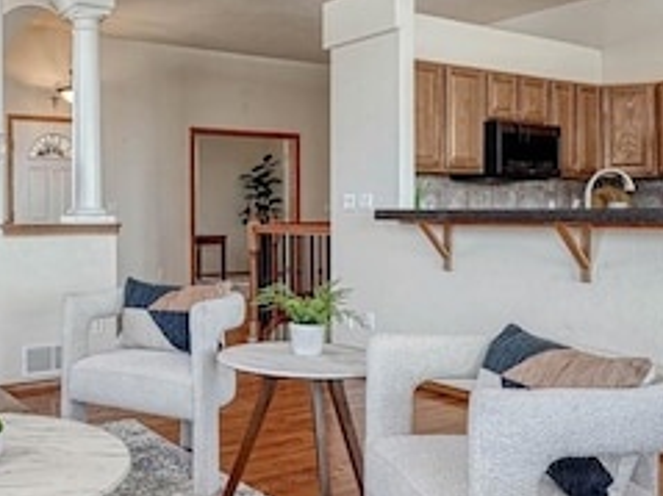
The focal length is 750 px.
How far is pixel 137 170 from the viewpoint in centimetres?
743

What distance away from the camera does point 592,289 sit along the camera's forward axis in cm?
397

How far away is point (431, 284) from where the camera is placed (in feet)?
15.3

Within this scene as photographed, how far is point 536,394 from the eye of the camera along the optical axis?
5.01 ft

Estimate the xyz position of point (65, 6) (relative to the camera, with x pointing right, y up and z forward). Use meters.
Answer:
(-1.57, 1.43, 4.15)

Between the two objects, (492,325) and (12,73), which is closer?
(492,325)

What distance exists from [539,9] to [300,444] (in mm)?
5081

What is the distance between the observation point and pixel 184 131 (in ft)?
25.6

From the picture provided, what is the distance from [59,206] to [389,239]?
377 cm

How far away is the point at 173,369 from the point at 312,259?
3.64 meters

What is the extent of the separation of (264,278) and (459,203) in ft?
5.87

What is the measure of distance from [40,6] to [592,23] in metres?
4.56

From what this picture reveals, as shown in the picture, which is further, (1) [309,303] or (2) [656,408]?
(1) [309,303]

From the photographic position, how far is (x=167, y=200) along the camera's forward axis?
772 centimetres

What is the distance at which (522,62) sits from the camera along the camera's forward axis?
20.4 ft

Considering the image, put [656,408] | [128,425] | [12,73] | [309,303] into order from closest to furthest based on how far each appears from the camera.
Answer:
[656,408] → [309,303] → [128,425] → [12,73]

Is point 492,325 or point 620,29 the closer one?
point 492,325

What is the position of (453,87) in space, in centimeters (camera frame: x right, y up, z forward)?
(80, 116, 563)

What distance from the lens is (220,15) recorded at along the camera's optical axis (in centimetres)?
657

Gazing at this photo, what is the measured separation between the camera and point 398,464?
1955mm

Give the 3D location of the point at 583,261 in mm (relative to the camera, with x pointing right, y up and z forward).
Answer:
(1108, -42, 3940)

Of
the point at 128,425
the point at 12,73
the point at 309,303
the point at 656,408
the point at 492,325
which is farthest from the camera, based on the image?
the point at 12,73

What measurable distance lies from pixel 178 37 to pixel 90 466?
6.16 m
